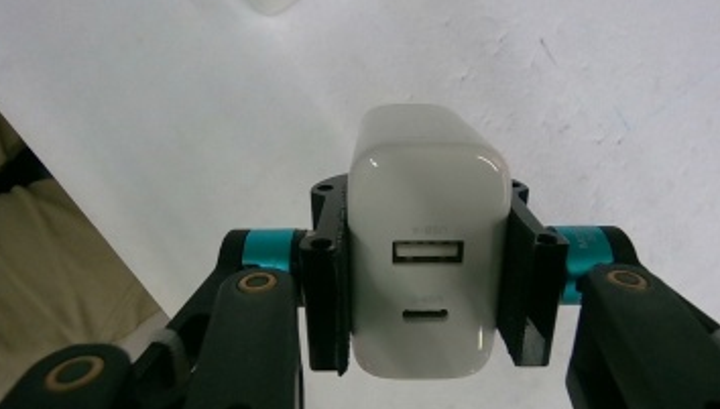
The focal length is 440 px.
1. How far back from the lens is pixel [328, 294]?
approximately 8.2 cm
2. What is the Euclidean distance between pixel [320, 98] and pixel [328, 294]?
approximately 15.6 cm
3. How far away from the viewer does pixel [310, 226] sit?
approximately 22.7 cm
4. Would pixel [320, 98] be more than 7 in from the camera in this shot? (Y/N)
Y
